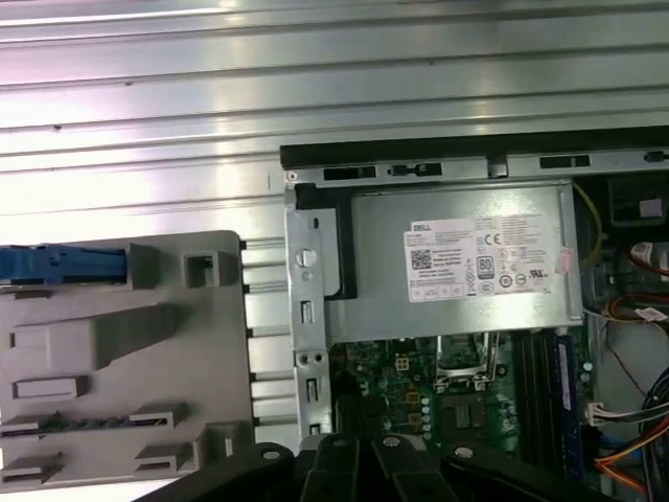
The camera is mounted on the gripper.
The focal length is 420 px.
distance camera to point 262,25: 38.7 centimeters
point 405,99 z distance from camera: 38.7 centimeters
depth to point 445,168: 21.2 centimeters
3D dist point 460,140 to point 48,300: 36.4 centimeters
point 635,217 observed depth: 23.2 centimeters
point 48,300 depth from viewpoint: 36.3 centimeters
